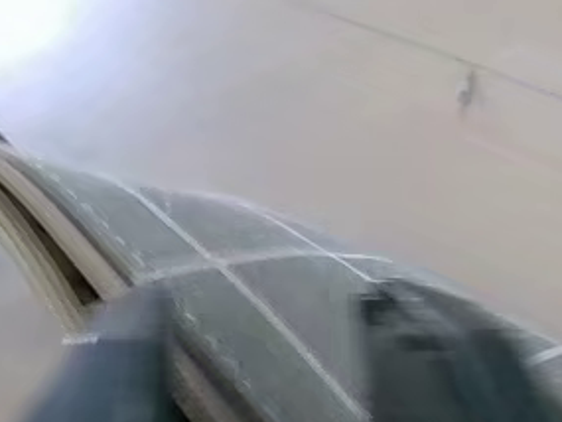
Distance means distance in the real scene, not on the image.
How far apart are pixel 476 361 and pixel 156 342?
1.28 inches

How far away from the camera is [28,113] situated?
1.142ft

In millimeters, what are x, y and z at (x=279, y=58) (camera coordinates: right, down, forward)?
(-1, -69, 356)

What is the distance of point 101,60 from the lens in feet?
1.24

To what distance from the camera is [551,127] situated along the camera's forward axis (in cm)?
29.1

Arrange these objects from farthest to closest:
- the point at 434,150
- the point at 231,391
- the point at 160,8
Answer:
the point at 160,8
the point at 434,150
the point at 231,391

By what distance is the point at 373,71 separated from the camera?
1.105ft

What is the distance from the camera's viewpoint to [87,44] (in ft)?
1.30

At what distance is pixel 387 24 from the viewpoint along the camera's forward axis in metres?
0.37

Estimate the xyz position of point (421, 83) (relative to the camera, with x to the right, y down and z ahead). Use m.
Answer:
(0.056, -0.051, 0.325)

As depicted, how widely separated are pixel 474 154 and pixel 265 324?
19.4cm

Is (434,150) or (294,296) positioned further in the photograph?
(434,150)

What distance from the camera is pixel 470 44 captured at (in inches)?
13.64

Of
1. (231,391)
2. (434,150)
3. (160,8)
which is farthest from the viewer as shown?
(160,8)

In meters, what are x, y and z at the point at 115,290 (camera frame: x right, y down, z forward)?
(-0.024, 0.011, 0.109)

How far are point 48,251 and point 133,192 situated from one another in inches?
0.67

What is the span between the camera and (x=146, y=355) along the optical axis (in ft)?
0.26

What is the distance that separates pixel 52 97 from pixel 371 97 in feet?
0.48

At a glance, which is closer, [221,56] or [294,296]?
[294,296]

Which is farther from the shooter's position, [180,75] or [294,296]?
[180,75]

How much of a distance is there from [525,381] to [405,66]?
27.5 centimetres

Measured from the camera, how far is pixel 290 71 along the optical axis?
344 millimetres
